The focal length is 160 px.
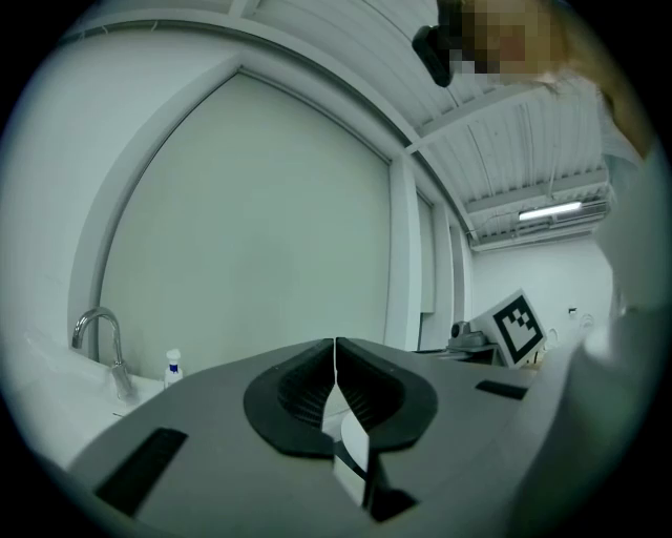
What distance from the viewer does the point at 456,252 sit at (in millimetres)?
2146

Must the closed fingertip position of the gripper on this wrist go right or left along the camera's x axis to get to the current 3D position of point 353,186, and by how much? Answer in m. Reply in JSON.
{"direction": "right", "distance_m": 0.110}

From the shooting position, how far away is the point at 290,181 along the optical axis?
728mm

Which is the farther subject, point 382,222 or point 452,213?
point 452,213

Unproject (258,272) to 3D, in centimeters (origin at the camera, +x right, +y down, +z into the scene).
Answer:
(-30.8, 2.5, 59.5)

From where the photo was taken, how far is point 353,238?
0.939m

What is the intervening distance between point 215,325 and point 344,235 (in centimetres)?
75.4

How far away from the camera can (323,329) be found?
73.9cm

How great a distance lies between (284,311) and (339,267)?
0.369 meters

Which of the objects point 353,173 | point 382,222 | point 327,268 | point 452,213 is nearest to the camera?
point 327,268

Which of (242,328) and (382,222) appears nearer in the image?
(242,328)

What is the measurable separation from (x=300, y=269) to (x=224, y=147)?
68.4 centimetres

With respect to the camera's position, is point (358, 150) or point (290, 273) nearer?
point (290, 273)

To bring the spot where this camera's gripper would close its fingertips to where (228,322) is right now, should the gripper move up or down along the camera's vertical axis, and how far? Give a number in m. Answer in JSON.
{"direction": "down", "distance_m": 0.151}

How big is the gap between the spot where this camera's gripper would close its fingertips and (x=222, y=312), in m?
0.579

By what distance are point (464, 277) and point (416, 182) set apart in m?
1.583

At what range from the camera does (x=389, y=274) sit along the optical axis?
43.57 inches

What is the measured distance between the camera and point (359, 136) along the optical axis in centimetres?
111.9

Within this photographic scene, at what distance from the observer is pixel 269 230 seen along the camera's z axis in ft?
2.106

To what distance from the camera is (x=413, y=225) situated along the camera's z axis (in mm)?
1123

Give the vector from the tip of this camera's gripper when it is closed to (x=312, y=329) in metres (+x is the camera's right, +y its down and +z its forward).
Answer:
(-0.118, 0.240, 0.593)

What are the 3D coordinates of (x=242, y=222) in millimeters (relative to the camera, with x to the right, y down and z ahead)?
(-380, -179, 574)

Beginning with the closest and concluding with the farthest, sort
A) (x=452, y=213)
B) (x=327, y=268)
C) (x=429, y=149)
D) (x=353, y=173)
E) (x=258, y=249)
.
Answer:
(x=258, y=249)
(x=327, y=268)
(x=353, y=173)
(x=429, y=149)
(x=452, y=213)

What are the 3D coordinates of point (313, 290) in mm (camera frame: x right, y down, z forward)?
(-106, 114, 735)

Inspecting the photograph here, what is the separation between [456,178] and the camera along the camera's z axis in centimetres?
166.0

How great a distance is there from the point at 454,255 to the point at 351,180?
2146 millimetres

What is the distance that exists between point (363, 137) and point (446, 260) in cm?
155.0
